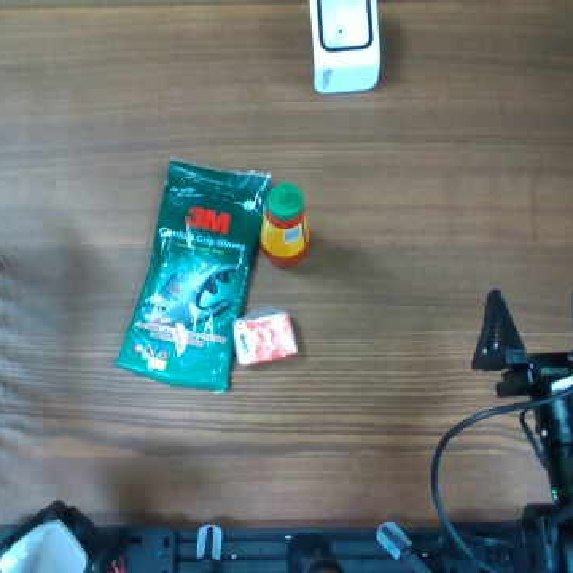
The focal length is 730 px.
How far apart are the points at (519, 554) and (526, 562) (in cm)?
1.3
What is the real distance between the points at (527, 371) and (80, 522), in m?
0.449
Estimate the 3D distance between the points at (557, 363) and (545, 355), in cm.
1.4
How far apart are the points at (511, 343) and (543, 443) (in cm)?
10.0
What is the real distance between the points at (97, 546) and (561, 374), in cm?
47.7
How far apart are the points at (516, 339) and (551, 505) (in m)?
0.174
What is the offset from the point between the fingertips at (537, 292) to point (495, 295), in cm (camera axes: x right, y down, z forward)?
-4.9, 0.3, -2.1
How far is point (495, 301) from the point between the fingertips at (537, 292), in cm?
5.6
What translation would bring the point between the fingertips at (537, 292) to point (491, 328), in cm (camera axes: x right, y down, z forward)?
-5.1, 3.6, -1.5
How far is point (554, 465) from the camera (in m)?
0.667
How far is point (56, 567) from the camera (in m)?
0.620
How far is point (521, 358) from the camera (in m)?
0.667
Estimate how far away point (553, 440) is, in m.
0.677
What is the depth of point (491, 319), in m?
0.723
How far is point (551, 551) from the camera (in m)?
0.638
